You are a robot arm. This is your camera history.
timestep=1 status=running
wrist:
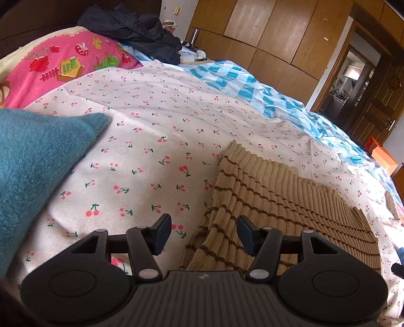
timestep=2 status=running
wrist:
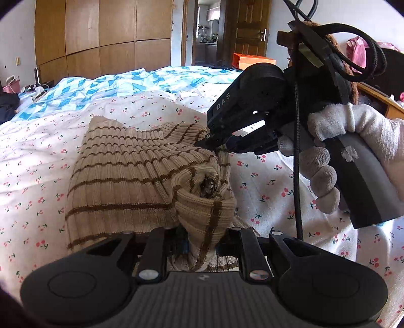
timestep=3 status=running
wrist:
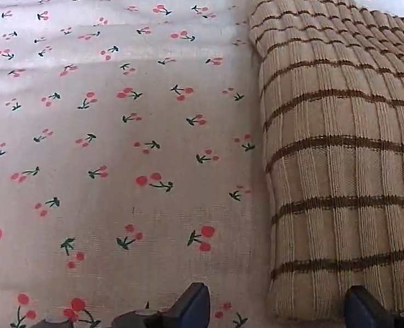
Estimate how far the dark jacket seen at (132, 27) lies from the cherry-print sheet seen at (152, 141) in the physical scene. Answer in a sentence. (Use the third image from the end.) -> I get 0.523 metres.
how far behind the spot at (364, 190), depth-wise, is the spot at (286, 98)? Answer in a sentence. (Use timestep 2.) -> My estimate is 0.047 metres.
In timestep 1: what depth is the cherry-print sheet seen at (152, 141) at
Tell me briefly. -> 0.268 metres, roughly.
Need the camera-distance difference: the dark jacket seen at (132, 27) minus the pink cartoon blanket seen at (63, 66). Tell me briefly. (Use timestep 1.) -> Approximately 0.171 metres.
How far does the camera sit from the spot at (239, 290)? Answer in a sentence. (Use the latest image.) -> The depth is 0.175 metres.
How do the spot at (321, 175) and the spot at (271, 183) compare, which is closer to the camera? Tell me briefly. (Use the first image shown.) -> Closer: the spot at (271, 183)
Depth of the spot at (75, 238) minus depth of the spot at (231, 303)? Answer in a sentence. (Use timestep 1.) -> My estimate is 0.092 metres.
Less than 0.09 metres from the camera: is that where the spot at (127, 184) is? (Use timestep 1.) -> nope
